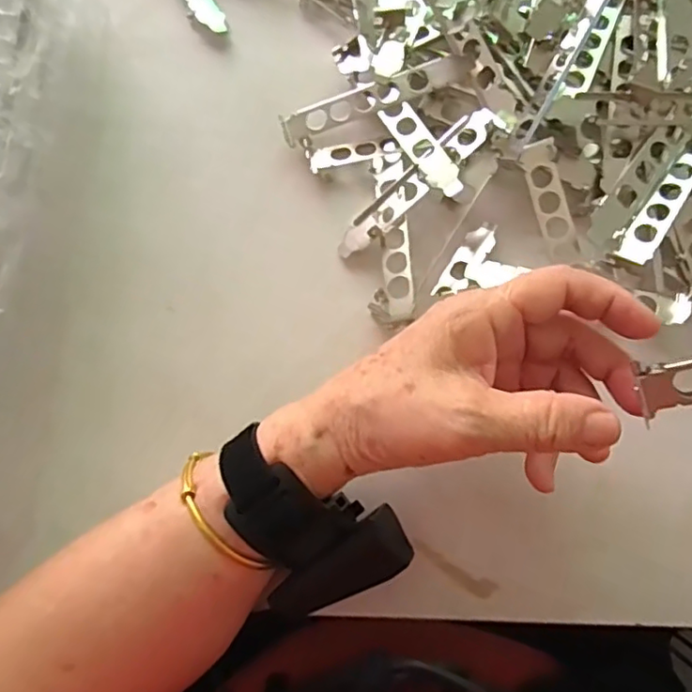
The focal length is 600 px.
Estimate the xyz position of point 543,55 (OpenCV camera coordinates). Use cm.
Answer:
(11.8, -17.3, 34.3)

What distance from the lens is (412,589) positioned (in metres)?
0.33

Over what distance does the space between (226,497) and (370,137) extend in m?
0.23

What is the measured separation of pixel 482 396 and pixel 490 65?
0.22 meters

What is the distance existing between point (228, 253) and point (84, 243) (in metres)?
0.09

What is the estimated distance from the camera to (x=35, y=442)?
35.0cm

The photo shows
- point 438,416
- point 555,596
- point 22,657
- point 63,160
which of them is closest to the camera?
point 438,416

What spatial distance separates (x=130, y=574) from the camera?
0.27 metres

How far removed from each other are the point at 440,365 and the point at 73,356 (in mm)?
228

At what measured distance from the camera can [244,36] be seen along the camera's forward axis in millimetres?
388

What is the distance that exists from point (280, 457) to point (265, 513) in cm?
2.6

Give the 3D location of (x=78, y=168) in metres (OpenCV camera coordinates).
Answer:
(-0.163, -0.109, 0.373)

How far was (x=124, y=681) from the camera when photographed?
0.28m

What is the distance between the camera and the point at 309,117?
36.0 cm

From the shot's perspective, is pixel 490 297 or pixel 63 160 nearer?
pixel 490 297

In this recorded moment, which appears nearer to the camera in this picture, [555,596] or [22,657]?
[22,657]

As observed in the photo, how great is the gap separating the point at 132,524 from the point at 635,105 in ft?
1.12

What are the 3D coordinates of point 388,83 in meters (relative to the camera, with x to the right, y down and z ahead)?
(0.026, -0.158, 0.352)

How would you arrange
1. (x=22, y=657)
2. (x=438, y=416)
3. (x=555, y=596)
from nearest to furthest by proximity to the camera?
(x=438, y=416), (x=22, y=657), (x=555, y=596)

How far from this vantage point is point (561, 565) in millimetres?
325

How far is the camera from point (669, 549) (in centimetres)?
32.1

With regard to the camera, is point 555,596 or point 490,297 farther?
point 555,596

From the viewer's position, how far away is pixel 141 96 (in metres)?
0.39
